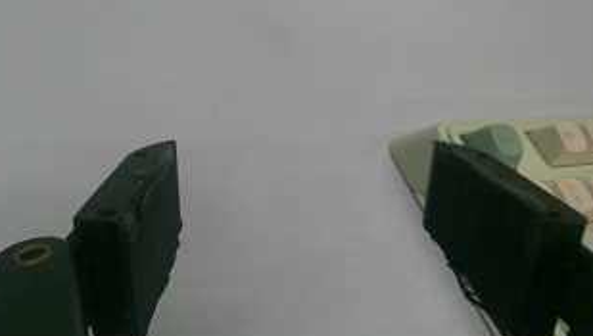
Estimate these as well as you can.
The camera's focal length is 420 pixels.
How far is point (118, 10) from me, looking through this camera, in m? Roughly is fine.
0.22 m.
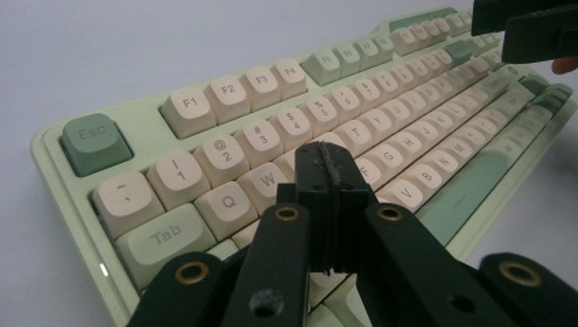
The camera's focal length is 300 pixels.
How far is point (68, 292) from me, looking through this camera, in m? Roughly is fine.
0.11 m.
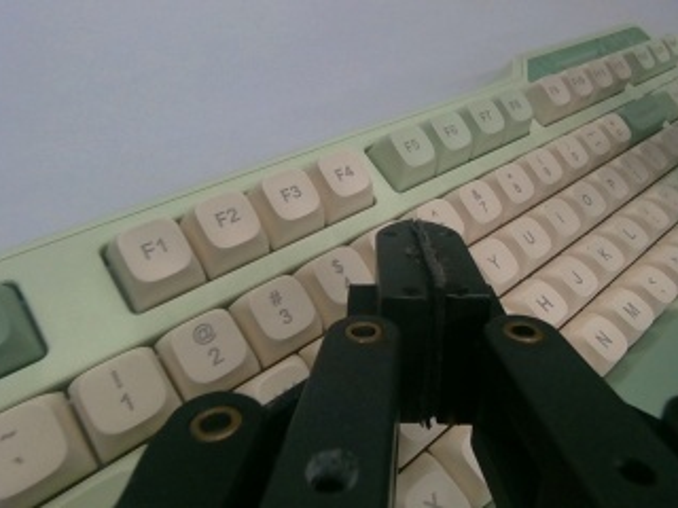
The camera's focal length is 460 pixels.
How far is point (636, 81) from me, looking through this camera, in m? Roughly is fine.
0.23 m.
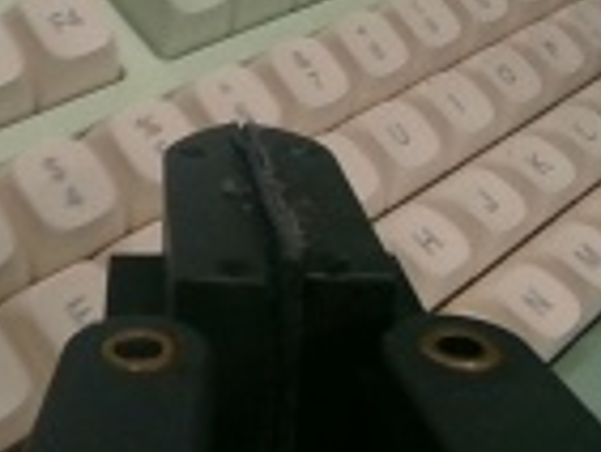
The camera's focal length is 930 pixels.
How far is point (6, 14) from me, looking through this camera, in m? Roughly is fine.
0.15 m.
